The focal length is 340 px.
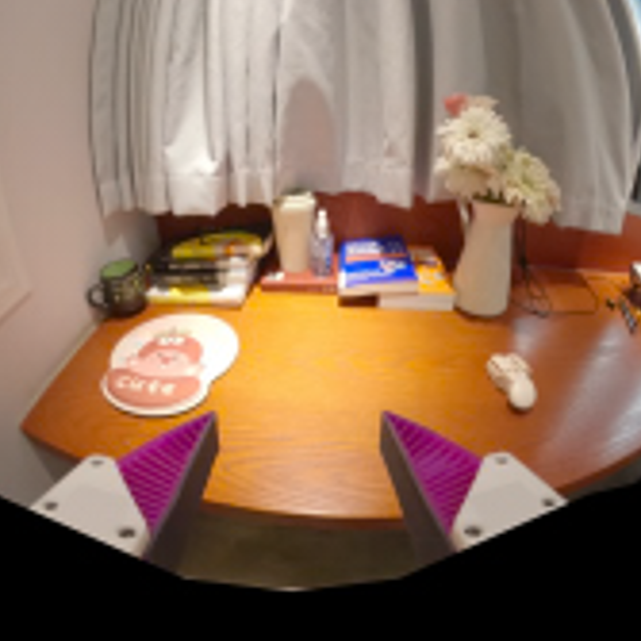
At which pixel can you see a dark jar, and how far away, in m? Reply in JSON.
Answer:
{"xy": [120, 285], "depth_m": 0.555}

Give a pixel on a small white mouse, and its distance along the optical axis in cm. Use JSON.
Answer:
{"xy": [516, 378], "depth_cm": 41.3}

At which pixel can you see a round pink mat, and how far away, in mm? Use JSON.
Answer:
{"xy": [170, 362], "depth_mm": 494}

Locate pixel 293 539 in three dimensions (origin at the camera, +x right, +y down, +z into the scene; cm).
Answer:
(-7.0, 73.1, 93.5)

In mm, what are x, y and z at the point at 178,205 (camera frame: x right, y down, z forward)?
(-241, -194, 512)

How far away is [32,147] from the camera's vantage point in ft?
1.064

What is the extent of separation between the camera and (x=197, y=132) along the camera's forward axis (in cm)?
47.1

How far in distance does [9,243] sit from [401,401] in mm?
618

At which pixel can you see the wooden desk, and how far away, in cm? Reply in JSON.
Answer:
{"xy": [343, 378], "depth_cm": 48.1}

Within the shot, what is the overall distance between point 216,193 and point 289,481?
1.457ft

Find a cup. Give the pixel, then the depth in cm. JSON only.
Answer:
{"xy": [297, 236], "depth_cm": 64.5}

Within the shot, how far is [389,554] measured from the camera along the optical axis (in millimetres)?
872

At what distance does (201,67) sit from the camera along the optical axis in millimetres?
424

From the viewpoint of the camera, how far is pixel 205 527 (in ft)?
3.112

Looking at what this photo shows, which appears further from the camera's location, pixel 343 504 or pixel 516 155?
pixel 516 155

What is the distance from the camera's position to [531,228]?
702 mm

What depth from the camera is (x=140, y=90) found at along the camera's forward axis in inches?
17.18

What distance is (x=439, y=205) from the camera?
70.5 centimetres

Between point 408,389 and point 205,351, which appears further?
point 205,351

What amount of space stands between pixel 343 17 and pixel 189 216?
597 millimetres

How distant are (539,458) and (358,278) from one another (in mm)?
441
